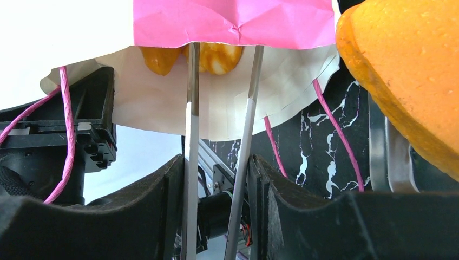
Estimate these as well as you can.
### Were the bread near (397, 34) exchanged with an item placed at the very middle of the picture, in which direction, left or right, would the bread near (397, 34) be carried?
Left

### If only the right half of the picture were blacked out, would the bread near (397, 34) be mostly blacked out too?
Yes

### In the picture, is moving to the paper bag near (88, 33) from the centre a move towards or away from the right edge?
Away from

